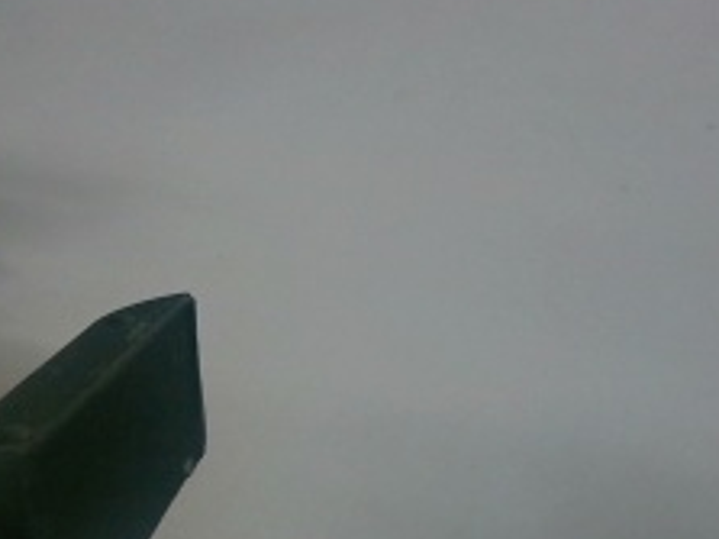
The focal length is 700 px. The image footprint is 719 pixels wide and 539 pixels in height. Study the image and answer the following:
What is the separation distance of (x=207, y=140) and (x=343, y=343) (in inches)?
6.26

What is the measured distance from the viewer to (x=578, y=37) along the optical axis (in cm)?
34.8

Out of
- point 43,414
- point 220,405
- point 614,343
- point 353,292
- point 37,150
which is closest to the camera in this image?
point 43,414

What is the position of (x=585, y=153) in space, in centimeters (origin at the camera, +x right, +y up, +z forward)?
(9.5, 4.9, 28.7)

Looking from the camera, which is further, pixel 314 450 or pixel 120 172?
pixel 120 172

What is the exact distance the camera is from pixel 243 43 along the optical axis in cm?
42.3

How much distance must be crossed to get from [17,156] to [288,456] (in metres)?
0.259

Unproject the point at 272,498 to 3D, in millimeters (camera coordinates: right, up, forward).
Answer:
(-26, -69, 213)

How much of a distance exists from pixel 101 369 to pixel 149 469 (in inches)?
0.54

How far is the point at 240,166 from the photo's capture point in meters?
0.337

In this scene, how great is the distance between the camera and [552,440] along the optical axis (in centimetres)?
20.3

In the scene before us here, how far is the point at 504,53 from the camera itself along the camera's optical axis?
352 mm

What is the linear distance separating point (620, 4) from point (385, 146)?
156mm

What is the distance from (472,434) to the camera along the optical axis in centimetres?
21.1

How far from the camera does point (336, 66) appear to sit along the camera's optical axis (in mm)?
381

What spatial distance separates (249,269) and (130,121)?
0.153m

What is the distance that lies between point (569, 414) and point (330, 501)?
76mm

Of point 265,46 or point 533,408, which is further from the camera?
point 265,46

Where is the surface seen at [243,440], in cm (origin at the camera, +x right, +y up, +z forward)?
(-3.7, -5.5, 23.1)

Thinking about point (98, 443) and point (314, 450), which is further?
point (314, 450)

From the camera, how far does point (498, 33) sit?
36.6 centimetres

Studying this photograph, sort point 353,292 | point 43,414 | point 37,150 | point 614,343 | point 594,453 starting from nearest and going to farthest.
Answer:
point 43,414
point 594,453
point 614,343
point 353,292
point 37,150

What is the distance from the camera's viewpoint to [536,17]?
369 millimetres
